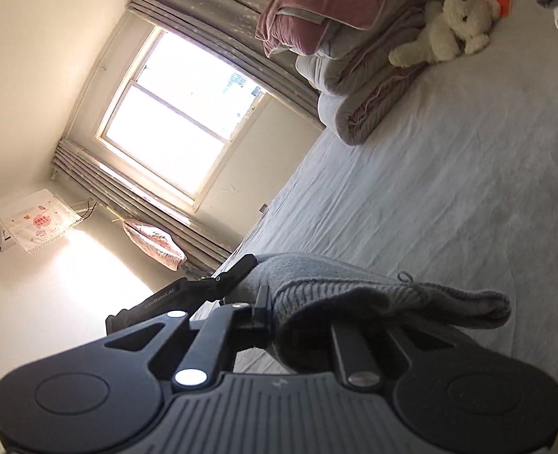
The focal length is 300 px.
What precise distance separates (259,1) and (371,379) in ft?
9.190

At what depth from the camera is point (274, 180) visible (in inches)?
106.17

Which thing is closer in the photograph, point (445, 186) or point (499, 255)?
point (499, 255)

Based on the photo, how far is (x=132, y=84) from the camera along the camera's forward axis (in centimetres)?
246.1

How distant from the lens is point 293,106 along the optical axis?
231.2 cm

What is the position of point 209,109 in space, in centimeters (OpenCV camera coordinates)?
(-65.8, -110.8, 258.0)

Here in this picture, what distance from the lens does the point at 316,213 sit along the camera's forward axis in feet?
2.760

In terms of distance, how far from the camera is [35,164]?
210.9 cm

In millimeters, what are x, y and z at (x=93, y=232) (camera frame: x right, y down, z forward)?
(-1780, 57, 2432)

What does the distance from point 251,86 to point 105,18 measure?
5.217 feet

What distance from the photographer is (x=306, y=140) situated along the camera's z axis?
2.544 meters

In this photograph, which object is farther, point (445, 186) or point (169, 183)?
point (169, 183)

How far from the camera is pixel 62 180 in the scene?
8.352 ft

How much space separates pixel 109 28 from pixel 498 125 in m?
3.112

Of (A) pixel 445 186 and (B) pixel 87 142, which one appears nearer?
(A) pixel 445 186

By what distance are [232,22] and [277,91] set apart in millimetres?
773

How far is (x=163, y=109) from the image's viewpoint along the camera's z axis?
2.579 meters
